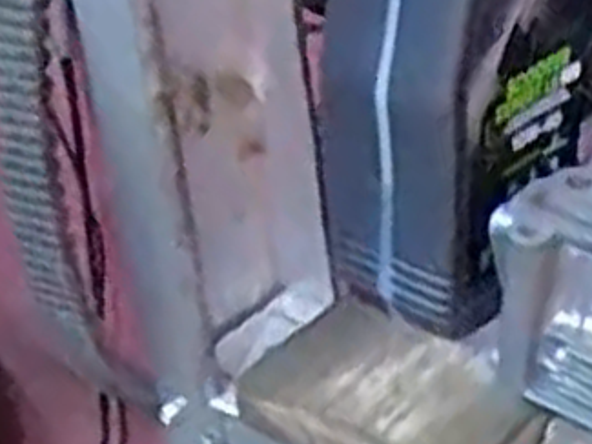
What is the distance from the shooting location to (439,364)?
0.509m

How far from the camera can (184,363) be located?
537 millimetres

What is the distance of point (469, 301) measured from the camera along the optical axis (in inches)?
20.50

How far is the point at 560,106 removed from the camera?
0.512 m

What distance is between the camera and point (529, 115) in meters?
0.500

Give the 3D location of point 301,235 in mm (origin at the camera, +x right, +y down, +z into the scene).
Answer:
(3, 6, 595)

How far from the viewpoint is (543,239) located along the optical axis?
449 millimetres

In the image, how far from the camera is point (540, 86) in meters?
0.497

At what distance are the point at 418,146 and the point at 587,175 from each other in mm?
60

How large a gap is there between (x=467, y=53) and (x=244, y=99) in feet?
0.354

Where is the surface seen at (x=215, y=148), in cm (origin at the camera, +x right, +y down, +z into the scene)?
(-3.0, -2.8, 53.8)

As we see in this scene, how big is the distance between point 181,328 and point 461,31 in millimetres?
160

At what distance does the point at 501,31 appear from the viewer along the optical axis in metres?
0.465

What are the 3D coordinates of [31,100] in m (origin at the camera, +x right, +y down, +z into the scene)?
(-0.087, -0.041, 0.482)

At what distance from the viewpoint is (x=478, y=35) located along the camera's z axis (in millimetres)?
456
